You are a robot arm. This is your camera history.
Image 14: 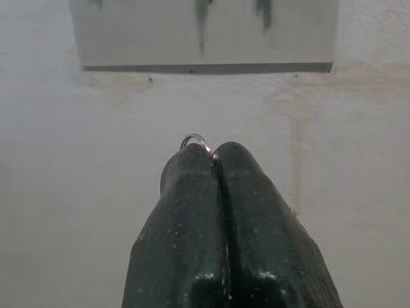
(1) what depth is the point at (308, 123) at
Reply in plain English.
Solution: The depth of the point at (308, 123) is 15.2 inches.
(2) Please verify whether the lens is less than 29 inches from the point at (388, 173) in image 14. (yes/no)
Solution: Yes
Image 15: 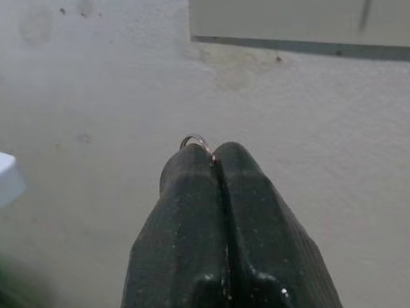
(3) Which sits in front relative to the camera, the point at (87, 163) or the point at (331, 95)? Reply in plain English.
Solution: Between the point at (87, 163) and the point at (331, 95), the one more in the foreground is the point at (331, 95).
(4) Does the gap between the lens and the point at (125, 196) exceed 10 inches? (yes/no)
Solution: Yes
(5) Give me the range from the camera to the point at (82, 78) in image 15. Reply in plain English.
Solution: The point at (82, 78) in image 15 is at a depth of 18.8 inches.
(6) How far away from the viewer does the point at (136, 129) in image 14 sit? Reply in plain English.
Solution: The distance between the lens and the point at (136, 129) in image 14 is 17.5 inches.
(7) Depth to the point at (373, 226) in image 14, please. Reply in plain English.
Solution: By my estimate, the point at (373, 226) in image 14 is 16.7 inches from the camera.
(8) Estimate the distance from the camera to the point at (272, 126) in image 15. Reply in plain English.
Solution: The point at (272, 126) in image 15 sits 14.9 inches from the camera.
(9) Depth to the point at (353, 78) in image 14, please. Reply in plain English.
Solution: The point at (353, 78) in image 14 lies at roughly 13.9 inches from the camera.
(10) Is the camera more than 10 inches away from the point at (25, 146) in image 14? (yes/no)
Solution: Yes
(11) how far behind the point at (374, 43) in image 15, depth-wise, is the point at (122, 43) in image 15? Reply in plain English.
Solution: The distance from the camera to the point at (122, 43) in image 15 exceeds that to the point at (374, 43) in image 15 by 4.9 inches.
